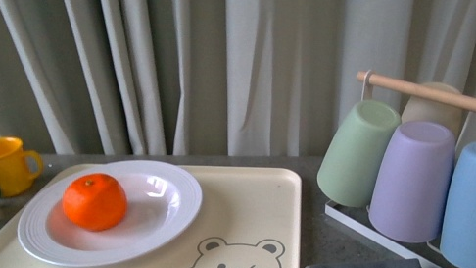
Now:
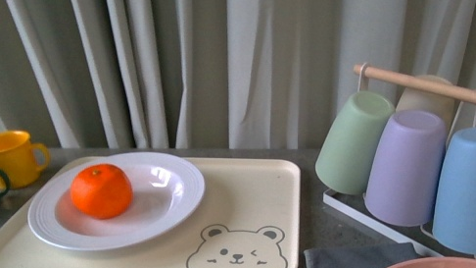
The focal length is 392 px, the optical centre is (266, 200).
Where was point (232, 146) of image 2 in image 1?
[231, 153]
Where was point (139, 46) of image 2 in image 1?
[135, 51]
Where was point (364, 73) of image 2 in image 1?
[369, 80]
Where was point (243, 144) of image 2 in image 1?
[242, 151]
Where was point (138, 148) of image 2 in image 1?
[134, 155]
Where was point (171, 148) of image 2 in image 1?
[169, 155]
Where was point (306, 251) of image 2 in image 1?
[307, 267]
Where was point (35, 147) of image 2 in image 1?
[28, 155]
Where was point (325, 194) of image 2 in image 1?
[327, 205]
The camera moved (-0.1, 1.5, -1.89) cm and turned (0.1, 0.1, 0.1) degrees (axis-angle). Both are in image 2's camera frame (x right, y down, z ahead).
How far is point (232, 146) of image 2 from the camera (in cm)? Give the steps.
Match in image 1: (231, 153)
Lens distortion: small
Corrected for the turn = (231, 153) rotated by (-0.1, -0.1, -0.1) degrees = (230, 154)
Disparity in y = 154 - 146 = 8 px, too small to triangulate
Depth by eye ~ 68.8 cm
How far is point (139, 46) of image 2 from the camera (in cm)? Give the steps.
Match in image 1: (135, 51)
Lens distortion: small
Corrected for the turn = (135, 51) rotated by (-0.1, -0.1, -0.1) degrees = (134, 52)
Disparity in y = 52 - 46 = 6 px, too small to triangulate
Depth by eye ~ 58.4 cm
